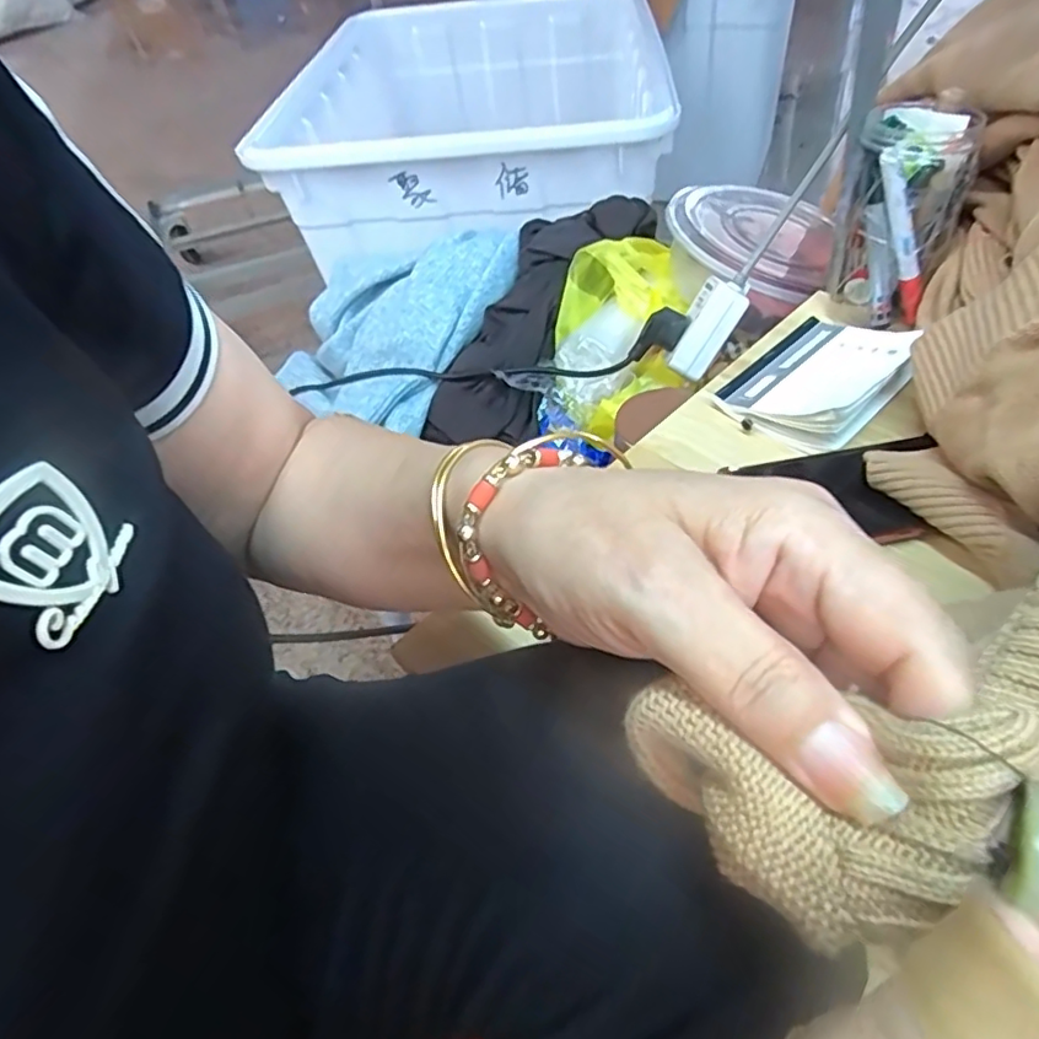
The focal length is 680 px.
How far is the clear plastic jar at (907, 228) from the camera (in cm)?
53.7
